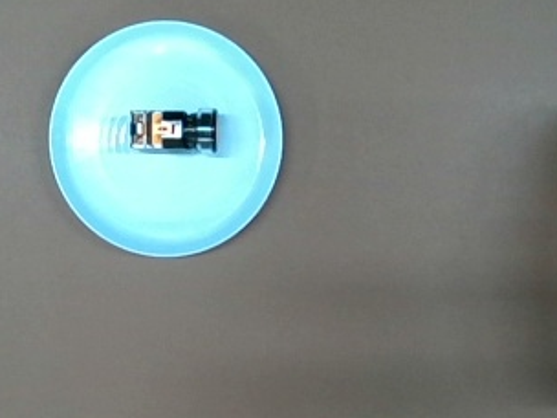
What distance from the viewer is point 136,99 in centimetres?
57.5

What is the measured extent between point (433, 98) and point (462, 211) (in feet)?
0.32

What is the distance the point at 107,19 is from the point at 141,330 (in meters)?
0.26

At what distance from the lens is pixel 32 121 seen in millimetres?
570

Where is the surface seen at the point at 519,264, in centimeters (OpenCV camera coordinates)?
(20.3, 4.9, 62.3)

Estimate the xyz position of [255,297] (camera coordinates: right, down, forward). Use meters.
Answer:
(-0.020, 0.075, 0.596)

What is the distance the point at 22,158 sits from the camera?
1.868ft

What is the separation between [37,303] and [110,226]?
9.1cm

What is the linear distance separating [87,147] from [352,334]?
0.27 m

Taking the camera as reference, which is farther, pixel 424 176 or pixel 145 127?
pixel 424 176

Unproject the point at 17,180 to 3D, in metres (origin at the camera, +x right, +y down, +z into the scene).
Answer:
(-0.215, -0.024, 0.569)

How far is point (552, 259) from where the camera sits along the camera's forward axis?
627 mm

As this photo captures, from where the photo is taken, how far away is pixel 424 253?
2.011ft

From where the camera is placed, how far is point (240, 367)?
1.953 feet

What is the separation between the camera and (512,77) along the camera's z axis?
619 millimetres

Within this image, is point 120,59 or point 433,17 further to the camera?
point 433,17

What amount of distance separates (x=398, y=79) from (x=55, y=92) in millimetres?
281

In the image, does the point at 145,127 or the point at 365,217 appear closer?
the point at 145,127

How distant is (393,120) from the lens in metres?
0.61

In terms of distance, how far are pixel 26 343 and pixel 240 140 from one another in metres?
0.25

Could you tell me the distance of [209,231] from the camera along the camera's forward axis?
1.905 feet
